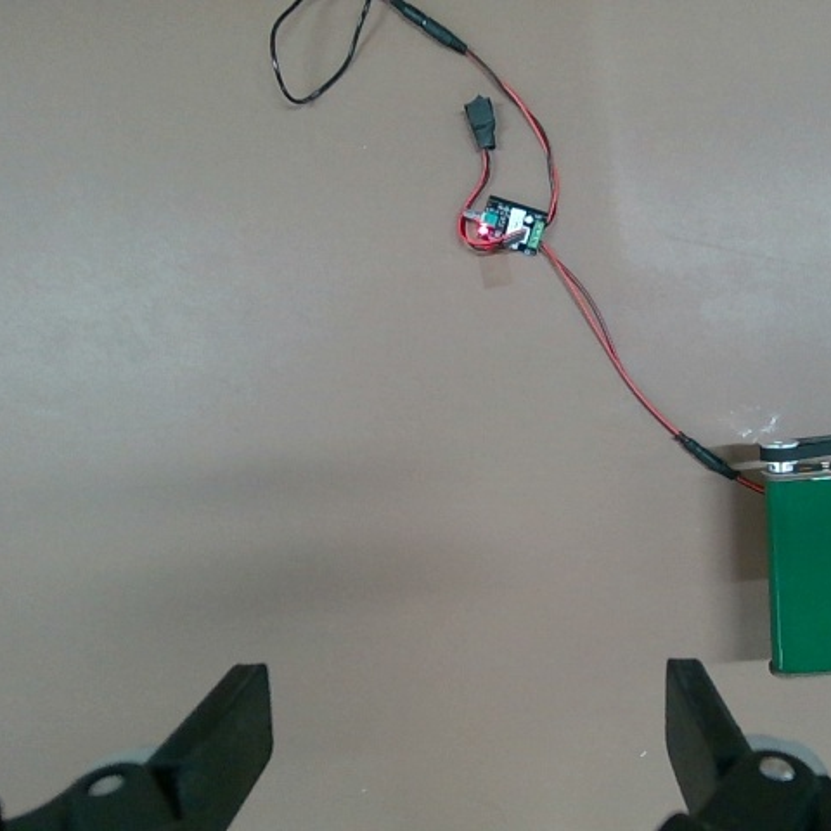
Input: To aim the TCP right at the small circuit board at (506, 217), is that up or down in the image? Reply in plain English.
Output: Head up to aim at the small circuit board at (506, 217).
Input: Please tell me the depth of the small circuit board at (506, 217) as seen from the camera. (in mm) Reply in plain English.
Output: Roughly 526 millimetres.
